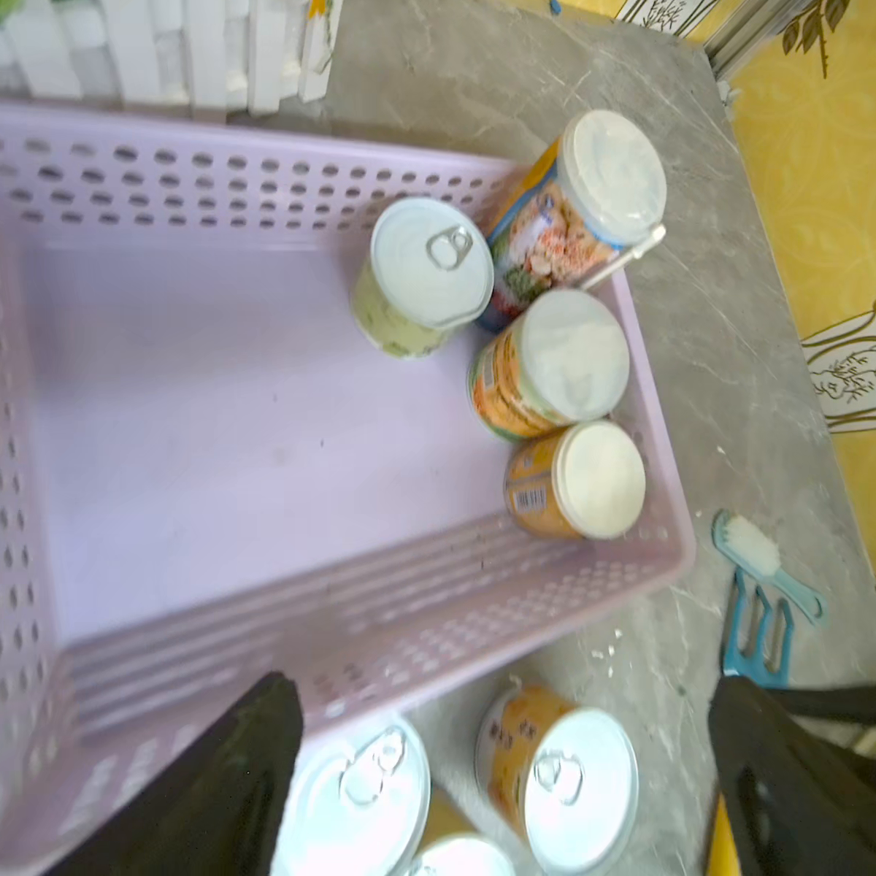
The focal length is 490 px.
the small brush located at (739, 539) sideways correction = 21.3 cm to the right.
jaw tips to the small brush located at (739, 539) forward along the gripper's axis = 27.8 cm.
